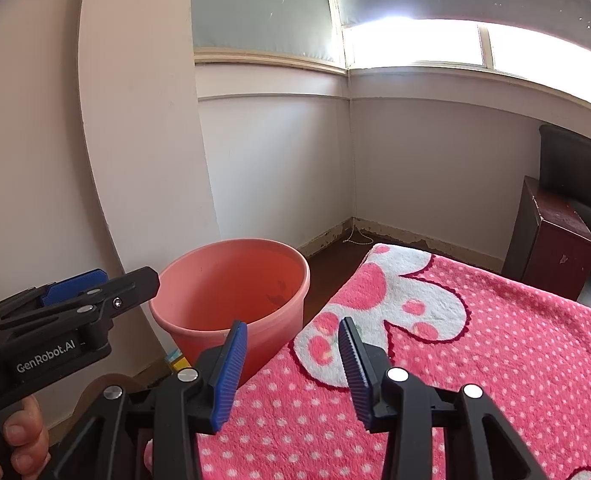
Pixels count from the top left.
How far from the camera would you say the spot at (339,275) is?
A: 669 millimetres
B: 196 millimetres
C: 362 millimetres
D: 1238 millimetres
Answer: D
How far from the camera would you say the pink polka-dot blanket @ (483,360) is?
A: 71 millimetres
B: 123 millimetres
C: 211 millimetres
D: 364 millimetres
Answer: C
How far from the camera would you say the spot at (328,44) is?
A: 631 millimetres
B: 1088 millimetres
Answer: B
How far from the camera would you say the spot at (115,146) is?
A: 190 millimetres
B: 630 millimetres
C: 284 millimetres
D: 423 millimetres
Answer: D
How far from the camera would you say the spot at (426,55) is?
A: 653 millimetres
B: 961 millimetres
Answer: B
